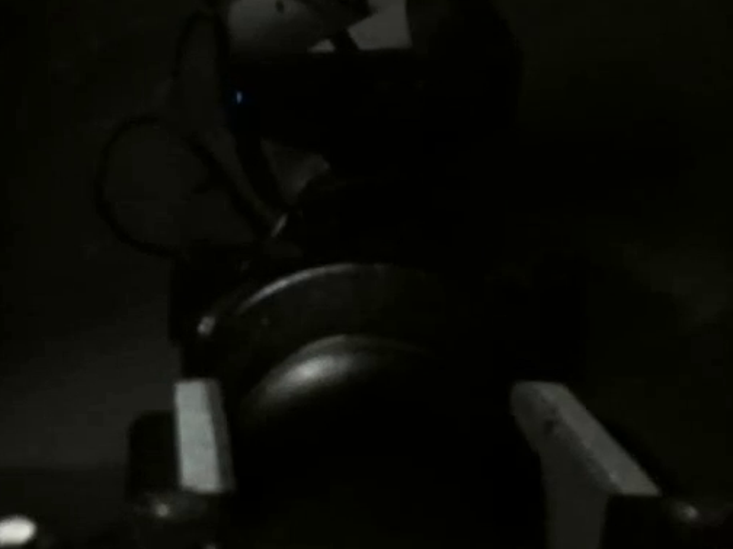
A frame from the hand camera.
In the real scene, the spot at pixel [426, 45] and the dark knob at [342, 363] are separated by 11.6 centimetres, point to point.
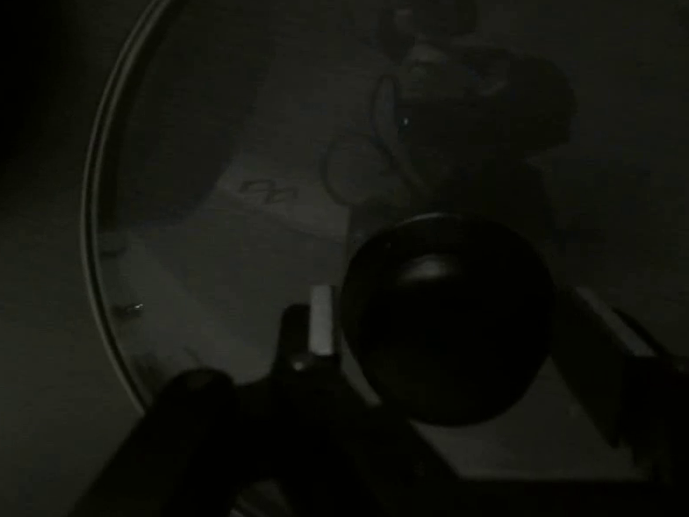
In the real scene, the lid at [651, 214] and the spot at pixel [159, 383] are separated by 17.8 centimetres, point to point.
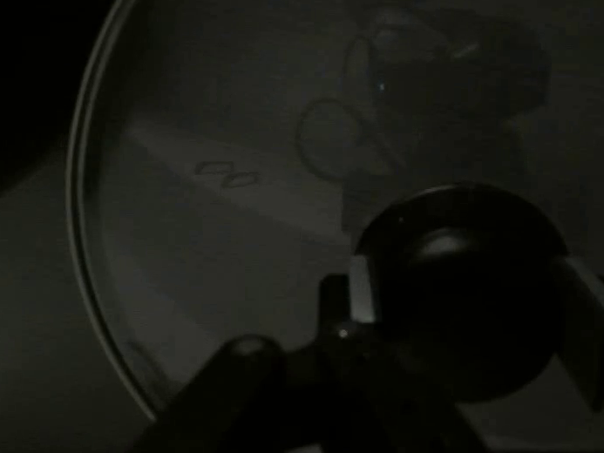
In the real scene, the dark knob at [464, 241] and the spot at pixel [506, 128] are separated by 10.5 centimetres, point to point.
